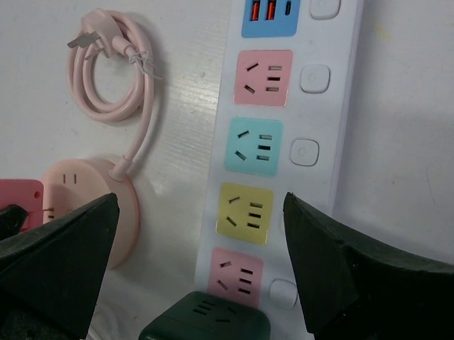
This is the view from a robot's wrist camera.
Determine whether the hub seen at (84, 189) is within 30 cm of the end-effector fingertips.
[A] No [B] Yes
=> B
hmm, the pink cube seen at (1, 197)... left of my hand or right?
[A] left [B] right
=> A
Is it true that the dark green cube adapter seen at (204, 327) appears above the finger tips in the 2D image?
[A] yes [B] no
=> B
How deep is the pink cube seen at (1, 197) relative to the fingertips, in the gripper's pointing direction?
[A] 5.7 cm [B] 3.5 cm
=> B
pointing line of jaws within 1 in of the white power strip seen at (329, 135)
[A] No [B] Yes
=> A
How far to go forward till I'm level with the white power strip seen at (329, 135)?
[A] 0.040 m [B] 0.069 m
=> A
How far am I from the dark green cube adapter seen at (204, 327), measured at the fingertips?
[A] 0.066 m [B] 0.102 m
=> A
